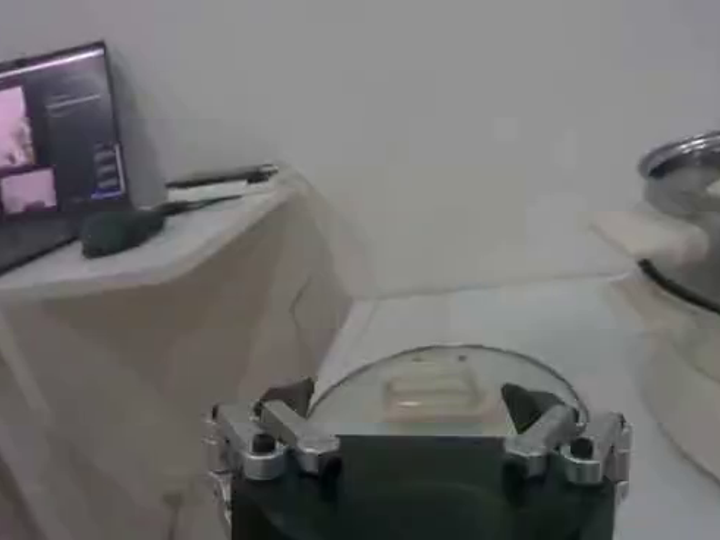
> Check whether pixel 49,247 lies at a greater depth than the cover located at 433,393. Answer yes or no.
Yes
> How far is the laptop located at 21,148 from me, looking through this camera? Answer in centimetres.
Looks like 77.5 cm.
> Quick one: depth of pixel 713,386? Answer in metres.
Somewhere near 0.317 m.
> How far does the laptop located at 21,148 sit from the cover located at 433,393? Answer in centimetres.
The distance is about 74.1 cm.
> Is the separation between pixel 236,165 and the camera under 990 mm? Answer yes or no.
Yes
